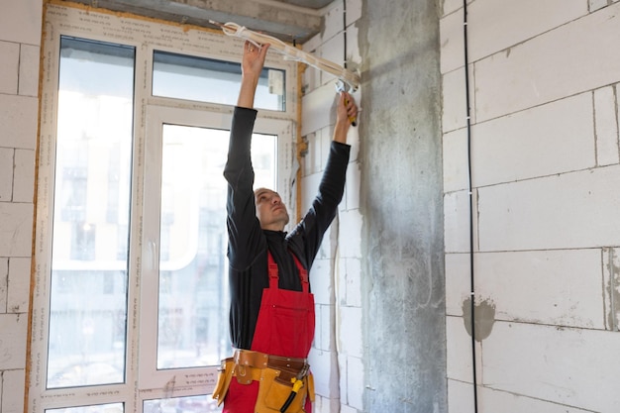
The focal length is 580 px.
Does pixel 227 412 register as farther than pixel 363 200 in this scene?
No

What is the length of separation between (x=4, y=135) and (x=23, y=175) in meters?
0.20

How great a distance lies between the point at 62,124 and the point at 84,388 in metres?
1.31

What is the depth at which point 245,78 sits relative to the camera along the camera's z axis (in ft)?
8.04

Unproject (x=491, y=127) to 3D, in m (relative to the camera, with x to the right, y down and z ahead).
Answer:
(0.65, -0.28, 2.08)

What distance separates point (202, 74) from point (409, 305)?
68.9 inches

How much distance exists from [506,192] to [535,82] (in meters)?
0.37

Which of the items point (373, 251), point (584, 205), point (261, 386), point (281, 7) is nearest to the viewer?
point (584, 205)

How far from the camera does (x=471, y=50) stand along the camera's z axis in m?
2.18

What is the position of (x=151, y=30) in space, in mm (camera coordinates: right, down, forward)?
(-853, -946, 3119)

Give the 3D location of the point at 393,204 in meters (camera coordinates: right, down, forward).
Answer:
(0.37, -0.01, 2.60)

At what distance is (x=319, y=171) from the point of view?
3.24 meters

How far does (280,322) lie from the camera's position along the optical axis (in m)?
2.38

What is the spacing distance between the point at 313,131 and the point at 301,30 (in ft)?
1.91

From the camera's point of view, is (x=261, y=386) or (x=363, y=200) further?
(x=363, y=200)

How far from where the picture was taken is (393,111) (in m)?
2.65

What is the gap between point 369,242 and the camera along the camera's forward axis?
9.11 ft

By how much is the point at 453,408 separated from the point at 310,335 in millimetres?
653

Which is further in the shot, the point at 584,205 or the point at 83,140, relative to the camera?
the point at 83,140

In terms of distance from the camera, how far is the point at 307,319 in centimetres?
247

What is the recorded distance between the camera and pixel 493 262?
6.68 feet

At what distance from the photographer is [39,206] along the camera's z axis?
280cm

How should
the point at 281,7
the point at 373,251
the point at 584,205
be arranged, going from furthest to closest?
the point at 281,7 → the point at 373,251 → the point at 584,205
